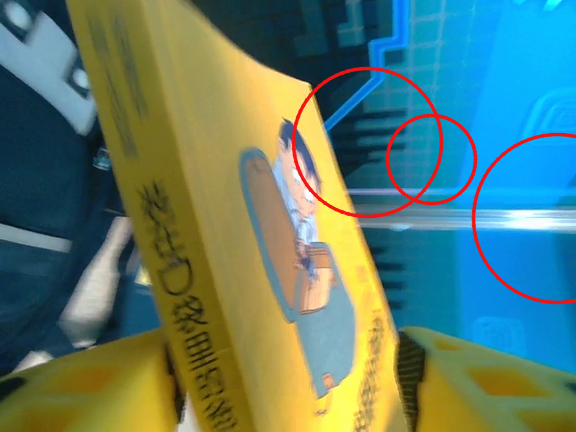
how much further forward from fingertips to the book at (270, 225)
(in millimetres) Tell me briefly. Looks like 24mm.
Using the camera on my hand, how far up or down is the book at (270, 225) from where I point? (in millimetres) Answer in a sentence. Move 23mm up.
